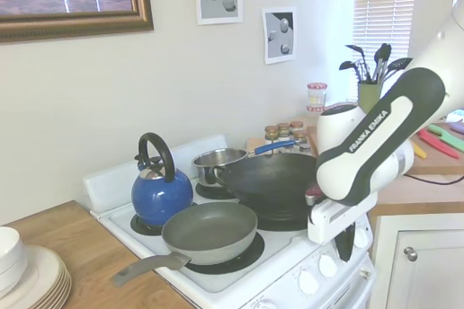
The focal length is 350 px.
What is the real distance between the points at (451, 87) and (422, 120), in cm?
4.9
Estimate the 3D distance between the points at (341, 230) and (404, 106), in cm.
36.0
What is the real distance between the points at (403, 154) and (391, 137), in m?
0.13
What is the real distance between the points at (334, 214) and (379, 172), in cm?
17.8
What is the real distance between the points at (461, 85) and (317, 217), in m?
0.34
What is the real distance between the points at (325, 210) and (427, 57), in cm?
33.5
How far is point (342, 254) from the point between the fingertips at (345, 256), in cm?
1.3
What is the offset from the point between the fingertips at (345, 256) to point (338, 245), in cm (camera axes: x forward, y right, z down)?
-1.5, -2.1, -2.8
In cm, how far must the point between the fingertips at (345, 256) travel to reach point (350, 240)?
4.9
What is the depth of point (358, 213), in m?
0.75
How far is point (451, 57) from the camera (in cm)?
41.1
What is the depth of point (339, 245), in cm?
77.6
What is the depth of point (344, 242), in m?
0.76
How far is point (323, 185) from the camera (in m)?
0.58
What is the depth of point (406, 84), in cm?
43.9
